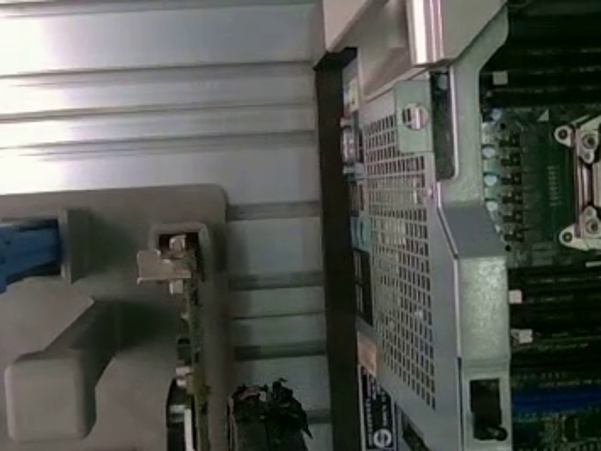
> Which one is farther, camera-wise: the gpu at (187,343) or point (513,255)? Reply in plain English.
point (513,255)
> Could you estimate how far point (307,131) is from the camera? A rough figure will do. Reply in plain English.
It's about 376 millimetres away.
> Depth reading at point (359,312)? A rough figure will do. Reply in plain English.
358 millimetres, roughly.
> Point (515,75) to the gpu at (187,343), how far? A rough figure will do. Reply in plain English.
Approximately 223 millimetres.
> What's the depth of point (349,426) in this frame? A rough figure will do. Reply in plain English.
373 millimetres, roughly.
